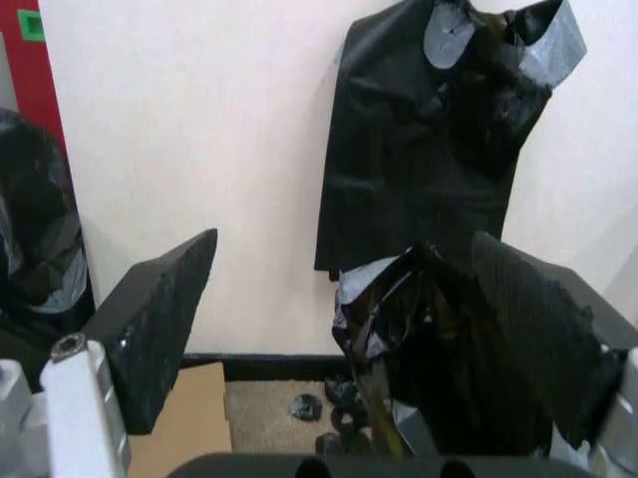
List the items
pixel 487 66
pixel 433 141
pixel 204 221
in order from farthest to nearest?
pixel 204 221, pixel 433 141, pixel 487 66

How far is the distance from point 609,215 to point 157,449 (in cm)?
89.7

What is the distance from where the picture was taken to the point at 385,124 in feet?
1.677

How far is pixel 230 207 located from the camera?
1.925 feet

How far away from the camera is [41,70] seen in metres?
0.617

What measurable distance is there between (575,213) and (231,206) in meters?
0.671

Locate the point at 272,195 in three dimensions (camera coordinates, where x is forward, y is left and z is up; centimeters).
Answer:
(58.6, 8.1, 6.2)

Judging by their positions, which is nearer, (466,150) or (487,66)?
(487,66)

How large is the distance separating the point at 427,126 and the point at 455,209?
12.6 centimetres

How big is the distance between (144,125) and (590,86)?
0.774 m

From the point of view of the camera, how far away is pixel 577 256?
66.9 cm

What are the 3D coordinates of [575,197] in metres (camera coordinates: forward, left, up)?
(0.627, -0.505, 0.064)

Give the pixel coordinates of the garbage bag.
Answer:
(439, 358)

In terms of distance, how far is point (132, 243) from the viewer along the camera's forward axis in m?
0.592

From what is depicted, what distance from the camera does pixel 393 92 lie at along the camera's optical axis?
19.55 inches

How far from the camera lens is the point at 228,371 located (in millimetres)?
691

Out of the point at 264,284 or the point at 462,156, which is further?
the point at 264,284

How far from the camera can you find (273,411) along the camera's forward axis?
0.650 metres
